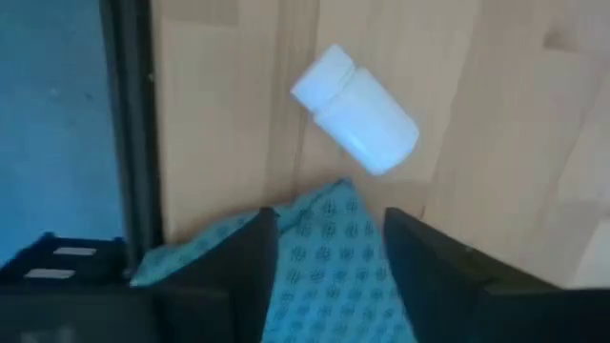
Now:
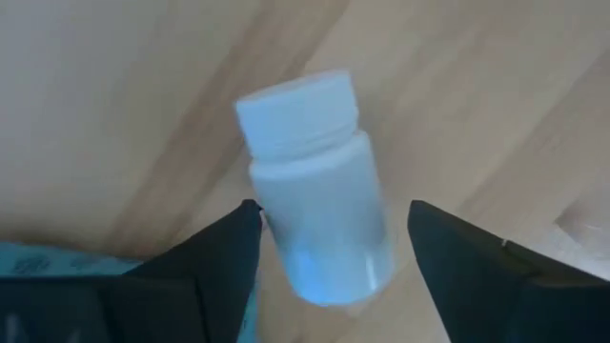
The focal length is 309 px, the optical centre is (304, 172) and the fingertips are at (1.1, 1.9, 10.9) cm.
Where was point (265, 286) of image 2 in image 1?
[353, 178]
